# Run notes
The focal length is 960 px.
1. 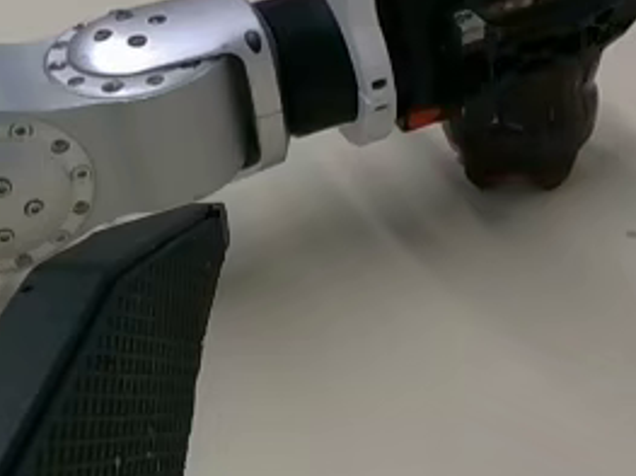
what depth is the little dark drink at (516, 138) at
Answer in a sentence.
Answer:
The camera sees the little dark drink at (516, 138) at a depth of 36.0cm.
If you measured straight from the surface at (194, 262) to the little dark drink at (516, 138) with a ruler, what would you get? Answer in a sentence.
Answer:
The Euclidean distance from the surface at (194, 262) to the little dark drink at (516, 138) measures 28.1cm.
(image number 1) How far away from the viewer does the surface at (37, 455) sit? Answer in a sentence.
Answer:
Relative to the camera, the surface at (37, 455) sits at a depth of 6.6cm.
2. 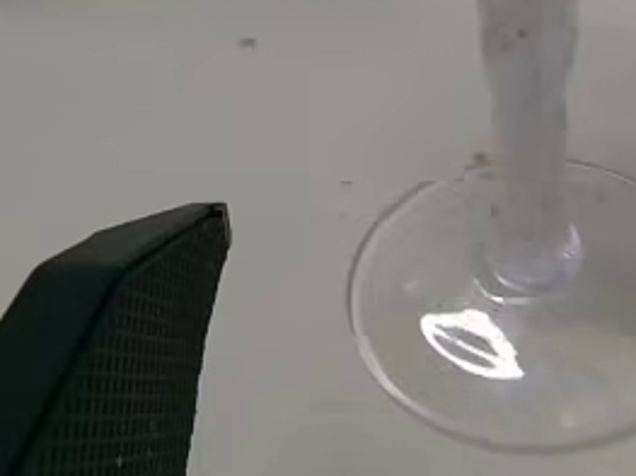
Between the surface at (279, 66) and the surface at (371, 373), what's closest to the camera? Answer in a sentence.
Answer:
Of the surface at (279, 66) and the surface at (371, 373), the shallower in depth is the surface at (371, 373).
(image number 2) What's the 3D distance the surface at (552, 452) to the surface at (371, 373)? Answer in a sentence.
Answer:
The distance of the surface at (552, 452) from the surface at (371, 373) is about 3.6cm.
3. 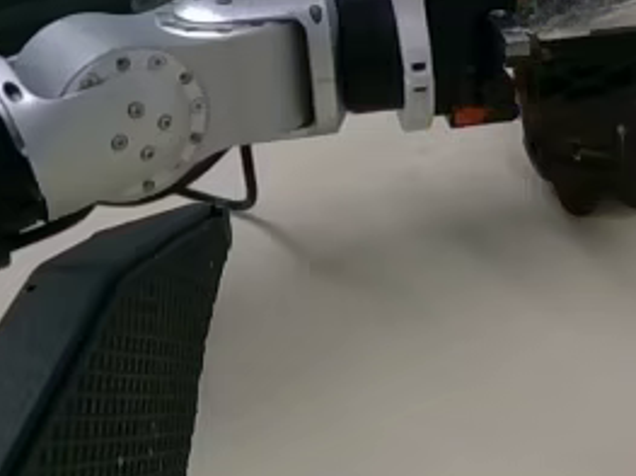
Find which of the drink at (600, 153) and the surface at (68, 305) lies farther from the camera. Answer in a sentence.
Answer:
From the camera's viewpoint, the farther of the drink at (600, 153) and the surface at (68, 305) is the drink at (600, 153).
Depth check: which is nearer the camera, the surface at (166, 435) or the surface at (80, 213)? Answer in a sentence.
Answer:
Depth-wise, of the surface at (166, 435) and the surface at (80, 213), the nearer is the surface at (166, 435).
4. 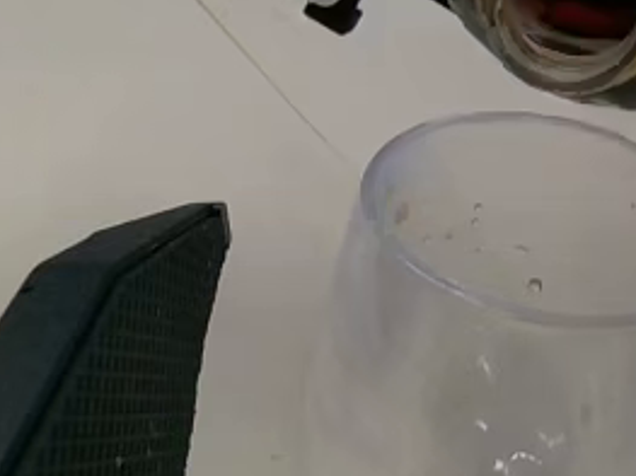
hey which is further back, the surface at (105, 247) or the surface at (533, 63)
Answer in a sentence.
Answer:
Comparing the surface at (105, 247) with the surface at (533, 63), the object at greater depth is the surface at (533, 63).
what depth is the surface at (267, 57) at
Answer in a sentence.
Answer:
The photo places the surface at (267, 57) at a depth of 55.9cm.
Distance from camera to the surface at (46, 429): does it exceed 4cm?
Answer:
Yep
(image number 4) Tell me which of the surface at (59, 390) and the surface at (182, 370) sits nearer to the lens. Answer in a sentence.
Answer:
When the surface at (59, 390) and the surface at (182, 370) are compared by distance to the camera, the closer is the surface at (59, 390).
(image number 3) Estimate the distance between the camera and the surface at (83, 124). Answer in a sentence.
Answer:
Relative to the camera, the surface at (83, 124) sits at a depth of 34.0cm.
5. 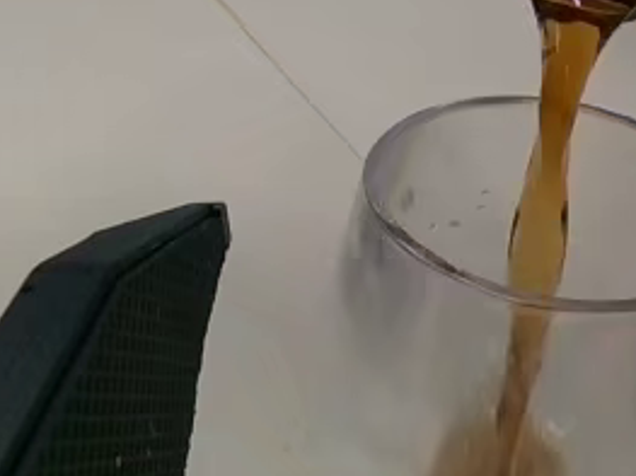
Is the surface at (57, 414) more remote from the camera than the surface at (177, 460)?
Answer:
Nope
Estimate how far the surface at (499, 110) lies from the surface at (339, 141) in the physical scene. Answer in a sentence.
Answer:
From the surface at (339, 141) to the surface at (499, 110) it is 32.4cm.
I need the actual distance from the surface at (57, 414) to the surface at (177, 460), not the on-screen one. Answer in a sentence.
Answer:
distance from the surface at (57, 414) to the surface at (177, 460) is roughly 2.7cm
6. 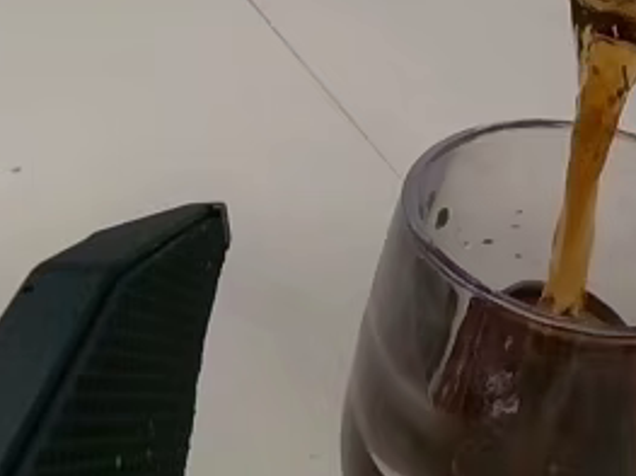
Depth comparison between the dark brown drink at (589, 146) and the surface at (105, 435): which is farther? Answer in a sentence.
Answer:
Given the dark brown drink at (589, 146) and the surface at (105, 435), the farther one from the lens is the dark brown drink at (589, 146).
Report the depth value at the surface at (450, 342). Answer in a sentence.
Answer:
The surface at (450, 342) appears at a camera distance of 14.5cm.
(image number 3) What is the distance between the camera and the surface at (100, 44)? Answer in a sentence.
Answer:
Seen from the camera, the surface at (100, 44) lies at a depth of 34.2cm.
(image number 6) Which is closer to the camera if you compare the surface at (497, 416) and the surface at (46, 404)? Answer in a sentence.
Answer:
Of the surface at (497, 416) and the surface at (46, 404), the camera is closer to the surface at (46, 404).
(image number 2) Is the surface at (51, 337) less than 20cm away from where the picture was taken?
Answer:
Yep
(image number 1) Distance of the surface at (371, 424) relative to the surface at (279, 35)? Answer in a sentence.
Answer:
The 3D distance between the surface at (279, 35) and the surface at (371, 424) comes to 12.5cm.
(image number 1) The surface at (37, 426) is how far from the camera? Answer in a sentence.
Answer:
The range from the camera to the surface at (37, 426) is 6.6cm.
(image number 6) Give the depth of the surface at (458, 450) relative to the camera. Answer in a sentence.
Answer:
The distance from the camera to the surface at (458, 450) is 14.8cm.
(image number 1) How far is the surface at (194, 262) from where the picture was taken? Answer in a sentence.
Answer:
From the lens, the surface at (194, 262) is about 9.6cm away.
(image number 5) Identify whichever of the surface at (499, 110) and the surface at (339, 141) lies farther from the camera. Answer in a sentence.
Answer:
Checking the surface at (499, 110) against the surface at (339, 141), the farther from the camera turns out to be the surface at (339, 141).
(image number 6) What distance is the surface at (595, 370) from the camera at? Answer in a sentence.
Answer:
The camera sees the surface at (595, 370) at a depth of 13.7cm.
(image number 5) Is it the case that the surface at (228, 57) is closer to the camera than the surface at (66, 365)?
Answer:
Nope
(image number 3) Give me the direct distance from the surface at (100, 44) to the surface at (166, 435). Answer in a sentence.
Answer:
The surface at (100, 44) and the surface at (166, 435) are 27.6cm apart.
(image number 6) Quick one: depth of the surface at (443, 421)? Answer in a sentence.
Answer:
The distance between the lens and the surface at (443, 421) is 14.9cm.
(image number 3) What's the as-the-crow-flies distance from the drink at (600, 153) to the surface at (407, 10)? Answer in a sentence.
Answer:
The estimated distance from the surface at (407, 10) to the drink at (600, 153) is 10.2cm.
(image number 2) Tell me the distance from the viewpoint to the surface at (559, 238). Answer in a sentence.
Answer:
From the look of it, the surface at (559, 238) is 17.7cm from the camera.
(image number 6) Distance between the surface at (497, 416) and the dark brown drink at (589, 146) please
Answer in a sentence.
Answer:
The segment joining the surface at (497, 416) and the dark brown drink at (589, 146) has a length of 4.4cm.
